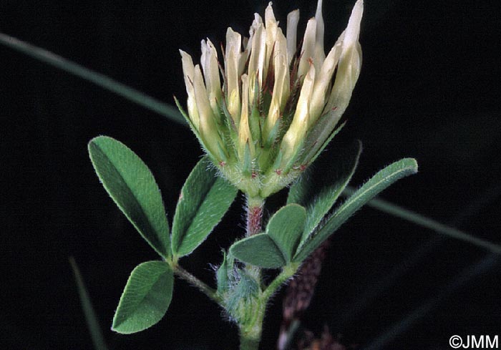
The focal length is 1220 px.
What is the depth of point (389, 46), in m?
0.201
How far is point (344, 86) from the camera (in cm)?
15.2
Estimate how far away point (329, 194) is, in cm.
16.3
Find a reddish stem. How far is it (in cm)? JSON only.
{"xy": [254, 216], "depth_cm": 15.6}
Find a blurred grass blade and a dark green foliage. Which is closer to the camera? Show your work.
Blurred grass blade: at (179, 119), depth: about 19.4 cm
Dark green foliage: at (132, 190), depth: about 16.4 cm
Comparison: 16.4 < 19.4
Closer: dark green foliage
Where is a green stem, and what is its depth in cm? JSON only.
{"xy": [197, 284], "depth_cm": 16.0}
